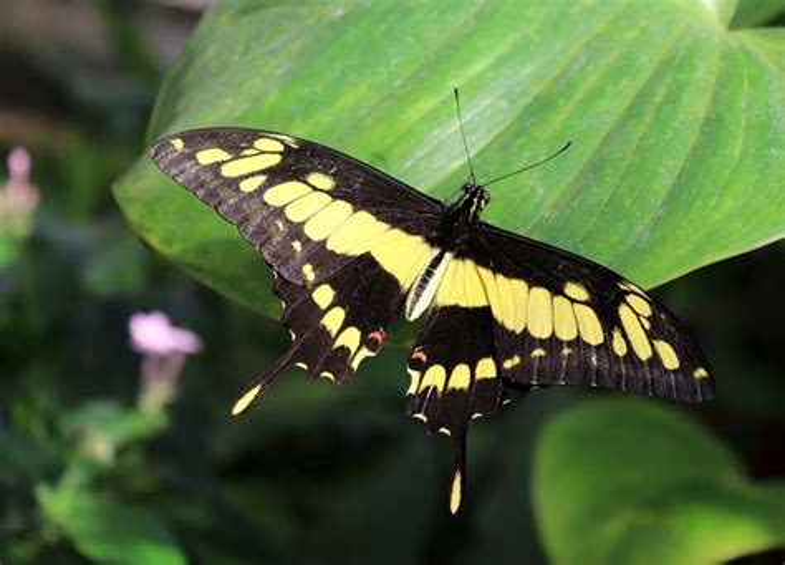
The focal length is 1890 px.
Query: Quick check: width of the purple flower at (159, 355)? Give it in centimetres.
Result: 1.6
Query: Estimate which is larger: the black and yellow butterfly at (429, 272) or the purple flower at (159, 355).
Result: black and yellow butterfly
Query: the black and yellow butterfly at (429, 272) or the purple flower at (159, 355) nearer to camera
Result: black and yellow butterfly
